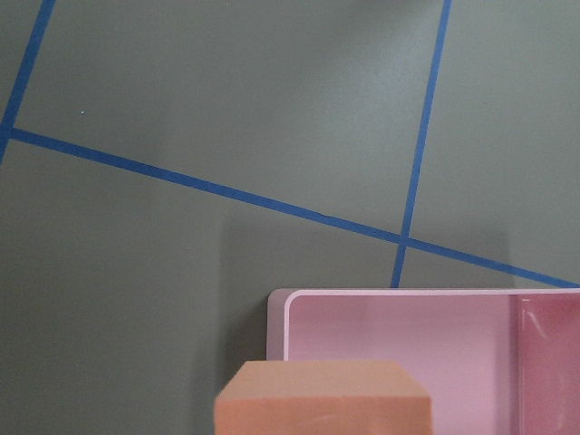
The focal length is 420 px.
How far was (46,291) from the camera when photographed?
374 millimetres

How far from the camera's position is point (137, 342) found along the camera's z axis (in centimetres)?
39.1

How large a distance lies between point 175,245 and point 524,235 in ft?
1.339

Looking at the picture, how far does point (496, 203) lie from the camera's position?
1.647 ft

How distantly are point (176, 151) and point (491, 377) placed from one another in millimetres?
428

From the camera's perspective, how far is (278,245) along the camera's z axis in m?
0.431

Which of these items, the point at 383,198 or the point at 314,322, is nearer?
the point at 314,322

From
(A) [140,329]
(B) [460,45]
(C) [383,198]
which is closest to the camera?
(A) [140,329]

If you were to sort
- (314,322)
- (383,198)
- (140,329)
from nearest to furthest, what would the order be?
(140,329) → (314,322) → (383,198)

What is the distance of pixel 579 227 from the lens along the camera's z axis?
532mm

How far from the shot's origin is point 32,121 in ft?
1.242

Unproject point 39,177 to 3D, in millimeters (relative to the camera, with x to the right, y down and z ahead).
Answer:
(-226, -38, 378)

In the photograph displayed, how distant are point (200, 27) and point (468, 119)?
1.045ft

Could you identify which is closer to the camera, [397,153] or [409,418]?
[409,418]

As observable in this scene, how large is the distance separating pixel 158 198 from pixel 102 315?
118 millimetres

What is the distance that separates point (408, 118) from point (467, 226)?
143 mm

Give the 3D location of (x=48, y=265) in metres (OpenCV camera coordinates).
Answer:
(-0.216, 0.042, 0.376)

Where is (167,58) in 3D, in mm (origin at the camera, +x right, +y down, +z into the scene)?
(-120, -158, 413)

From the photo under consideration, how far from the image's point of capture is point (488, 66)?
1.671 ft

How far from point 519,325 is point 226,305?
0.346 m

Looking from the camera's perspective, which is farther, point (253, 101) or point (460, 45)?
point (460, 45)

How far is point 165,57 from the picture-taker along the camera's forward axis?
41.2 cm

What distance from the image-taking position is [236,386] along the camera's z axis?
0.132m
